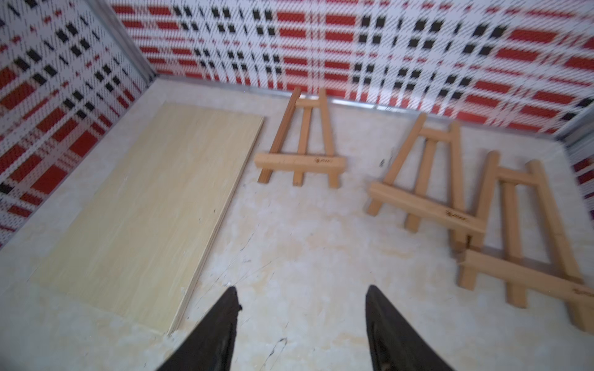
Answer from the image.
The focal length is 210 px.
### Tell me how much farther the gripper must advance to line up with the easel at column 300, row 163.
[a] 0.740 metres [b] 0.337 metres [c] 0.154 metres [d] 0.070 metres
b

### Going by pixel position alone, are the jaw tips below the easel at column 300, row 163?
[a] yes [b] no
a

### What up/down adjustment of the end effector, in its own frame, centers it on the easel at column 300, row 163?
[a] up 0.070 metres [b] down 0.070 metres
b

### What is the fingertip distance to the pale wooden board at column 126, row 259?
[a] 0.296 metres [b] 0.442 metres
b

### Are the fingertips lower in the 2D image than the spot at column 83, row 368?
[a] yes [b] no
b

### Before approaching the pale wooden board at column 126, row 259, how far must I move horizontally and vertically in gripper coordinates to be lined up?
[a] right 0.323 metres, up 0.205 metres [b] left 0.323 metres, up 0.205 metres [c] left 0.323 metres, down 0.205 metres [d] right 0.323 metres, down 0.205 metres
c

